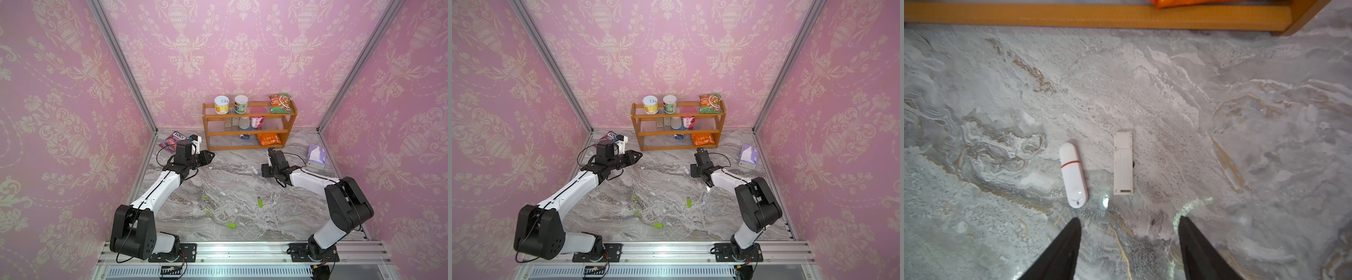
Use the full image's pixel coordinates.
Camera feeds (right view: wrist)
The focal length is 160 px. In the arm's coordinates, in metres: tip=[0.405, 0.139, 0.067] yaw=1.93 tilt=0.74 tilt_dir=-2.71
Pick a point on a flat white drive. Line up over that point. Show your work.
Flat white drive: pixel (1122, 163)
Where the gripper would land: (1132, 212)
Offset right in the image ≈ -0.009 m
Offset up in the image ≈ 0.042 m
Image right, in the arm's axes = (cos(yaw), sin(yaw)) = (cos(1.93), sin(1.93)) = (-0.352, 0.936)
Image up, in the arm's axes = (-sin(yaw), cos(yaw)) = (-0.936, -0.352)
Move = offset right × image right + offset up × image up = -0.009 × (-0.352, 0.936) + 0.042 × (-0.936, -0.352) = (-0.036, -0.023) m
Goal = tip + move = (0.405, 0.139) + (-0.036, -0.023) = (0.369, 0.116) m
Length of the move = √((-0.036)² + (-0.023)²) = 0.043 m
Lined up before the move (within 0.02 m)? 0.043 ≥ 0.02, so no
